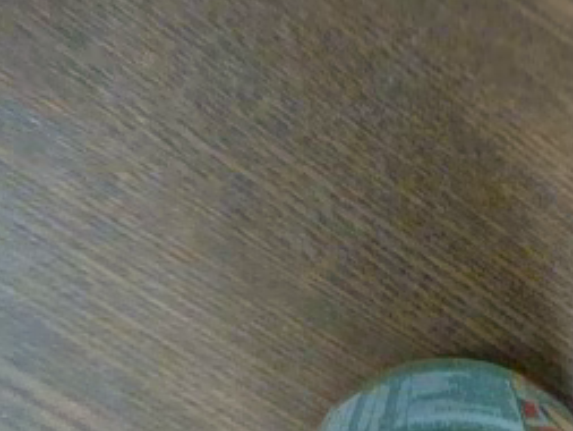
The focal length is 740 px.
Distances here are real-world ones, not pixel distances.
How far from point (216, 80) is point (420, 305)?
0.214 ft

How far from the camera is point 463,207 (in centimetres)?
15.7

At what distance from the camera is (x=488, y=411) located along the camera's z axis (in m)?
0.121

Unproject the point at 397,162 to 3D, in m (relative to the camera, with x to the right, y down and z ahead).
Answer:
(0.024, -0.011, 0.160)

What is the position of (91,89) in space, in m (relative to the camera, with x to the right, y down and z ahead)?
(-0.040, -0.026, 0.173)

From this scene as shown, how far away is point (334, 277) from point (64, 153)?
0.212 ft

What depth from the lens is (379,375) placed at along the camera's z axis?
0.160 metres

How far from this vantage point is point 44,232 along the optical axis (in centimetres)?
17.8

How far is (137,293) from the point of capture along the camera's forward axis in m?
0.175

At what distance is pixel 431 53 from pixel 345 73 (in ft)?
0.062

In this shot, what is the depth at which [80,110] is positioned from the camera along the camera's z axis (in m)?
0.174

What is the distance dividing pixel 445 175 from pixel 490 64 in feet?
0.083

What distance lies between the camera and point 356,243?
0.163 m

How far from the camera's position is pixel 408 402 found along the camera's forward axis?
12.7cm

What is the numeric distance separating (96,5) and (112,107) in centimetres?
2.1

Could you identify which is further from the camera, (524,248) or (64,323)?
(64,323)

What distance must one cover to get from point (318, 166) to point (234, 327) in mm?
41

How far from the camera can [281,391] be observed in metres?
0.169

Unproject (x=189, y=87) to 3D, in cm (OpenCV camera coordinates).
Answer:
(-2.0, -2.7, 16.9)
